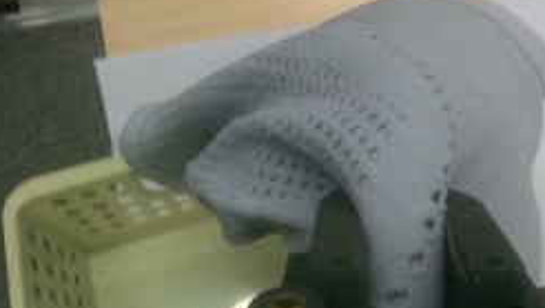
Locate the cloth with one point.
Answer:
[379, 100]

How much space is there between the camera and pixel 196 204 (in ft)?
1.089

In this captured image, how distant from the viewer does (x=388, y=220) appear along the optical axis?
0.087 m

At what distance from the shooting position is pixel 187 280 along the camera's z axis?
33.3cm

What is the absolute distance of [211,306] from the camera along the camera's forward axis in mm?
325

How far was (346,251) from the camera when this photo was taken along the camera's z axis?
0.259 feet

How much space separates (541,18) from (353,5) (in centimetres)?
17.4

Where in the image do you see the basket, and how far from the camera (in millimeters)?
[47, 255], 291 millimeters

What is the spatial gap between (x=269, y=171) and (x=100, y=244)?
25.7 cm

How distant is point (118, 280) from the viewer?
0.335m

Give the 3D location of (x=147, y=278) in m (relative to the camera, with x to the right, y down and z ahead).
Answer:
(-0.083, 0.084, 0.335)

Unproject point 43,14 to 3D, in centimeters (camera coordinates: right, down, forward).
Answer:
(-54.6, -33.4, 130.4)

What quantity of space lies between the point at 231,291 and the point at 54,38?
112.9 cm

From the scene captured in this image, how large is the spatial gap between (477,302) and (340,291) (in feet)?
0.071

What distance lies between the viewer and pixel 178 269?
336mm

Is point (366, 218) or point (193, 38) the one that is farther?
point (193, 38)

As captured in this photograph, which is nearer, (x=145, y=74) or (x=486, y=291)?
(x=486, y=291)

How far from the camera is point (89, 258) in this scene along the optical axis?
1.120 feet
